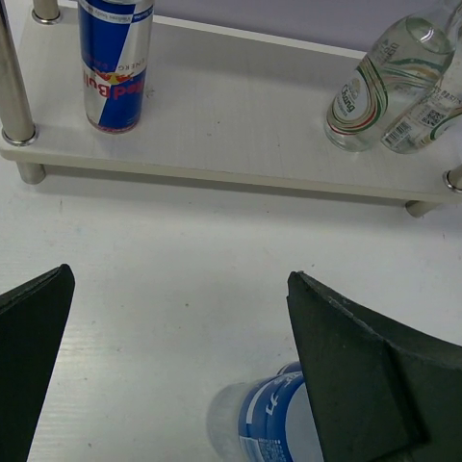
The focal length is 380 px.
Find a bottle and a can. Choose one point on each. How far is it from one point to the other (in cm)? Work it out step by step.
Bottle: at (410, 57), depth ≈ 30.9 cm
Can: at (115, 28), depth ≈ 25.4 cm
Gap in the image plane ≈ 23.3 cm
Depth gap = 30.9 − 25.4 = 5.5 cm
Straight-line distance = √(gap in the image plane² + depth gap²) = √(23.3² + 5.5²) = 23.9 cm
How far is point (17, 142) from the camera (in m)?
0.33
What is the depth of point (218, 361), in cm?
34.9
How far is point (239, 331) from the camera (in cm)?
36.5
